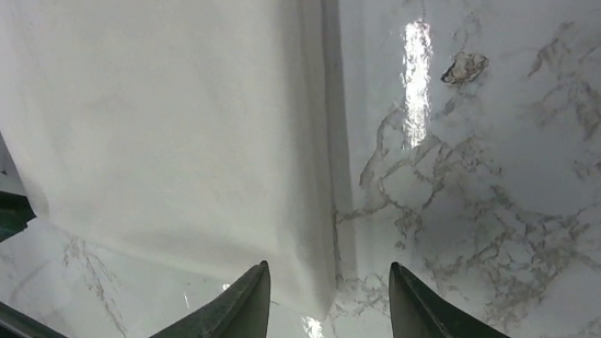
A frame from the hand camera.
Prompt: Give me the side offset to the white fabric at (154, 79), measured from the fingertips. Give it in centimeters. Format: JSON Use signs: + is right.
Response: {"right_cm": -7.0}

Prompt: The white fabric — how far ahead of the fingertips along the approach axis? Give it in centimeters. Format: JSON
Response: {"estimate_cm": 7.4}

